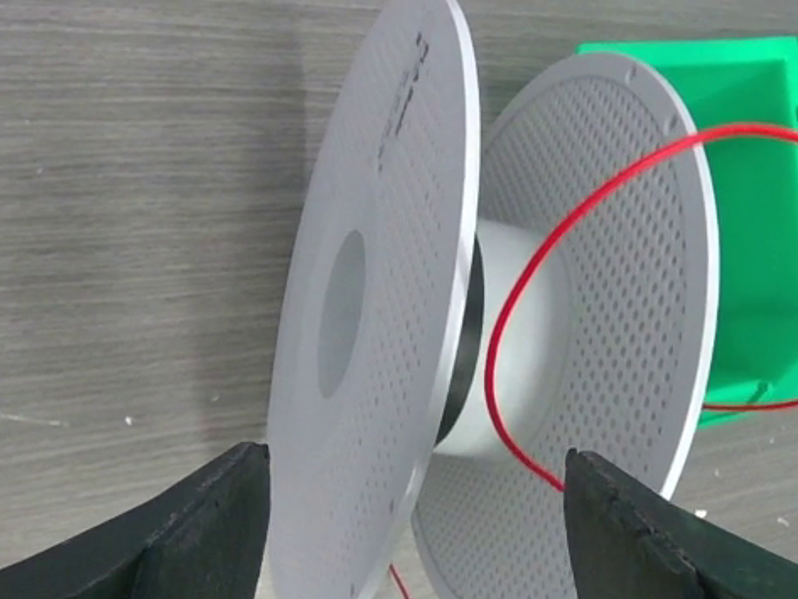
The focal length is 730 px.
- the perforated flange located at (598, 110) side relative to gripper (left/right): right
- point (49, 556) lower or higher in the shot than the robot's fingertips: lower
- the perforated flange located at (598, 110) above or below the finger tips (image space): above
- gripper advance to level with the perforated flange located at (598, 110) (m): 0.120
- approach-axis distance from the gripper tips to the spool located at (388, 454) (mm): 8
